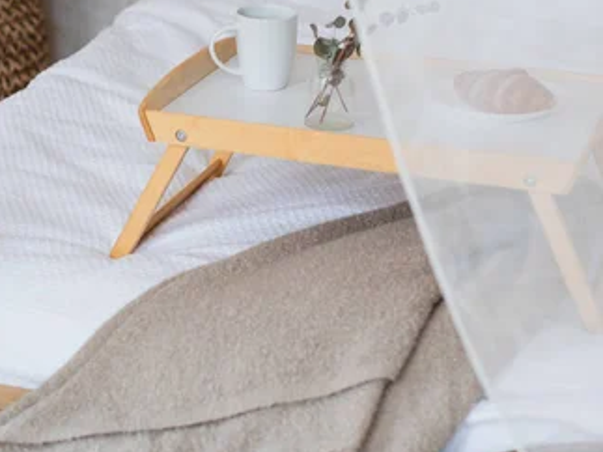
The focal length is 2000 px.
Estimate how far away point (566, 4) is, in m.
1.999
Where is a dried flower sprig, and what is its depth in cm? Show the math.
Position in the image: (335, 58)
Endpoints: (322, 122), (348, 0)
Size in the image = √((348 − 322)² + (122 − 0)²) = 125 px
Physical size ≈ 15.1 cm
Distance from the camera = focal length × physical size ÷ size in the image = 2000 × 15.1 ÷ 125 = 241.6 cm
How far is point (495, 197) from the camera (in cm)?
201.6
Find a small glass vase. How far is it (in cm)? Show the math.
Position in the image: (331, 98)
Endpoints: (329, 129), (333, 66)
Size in the image = √((333 − 329)² + (129 − 66)²) = 63 px
Physical size ≈ 7.8 cm
Distance from the camera = focal length × physical size ÷ size in the image = 2000 × 7.8 ÷ 63 = 247.6 cm
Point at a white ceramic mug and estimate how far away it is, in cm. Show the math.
Position in the image: (262, 45)
Endpoints: (256, 90), (266, 4)
Size in the image = √((266 − 256)² + (90 − 4)²) = 87 px
Physical size ≈ 10.8 cm
Distance from the camera = focal length × physical size ÷ size in the image = 2000 × 10.8 ÷ 87 = 248.3 cm
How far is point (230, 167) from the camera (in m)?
2.853
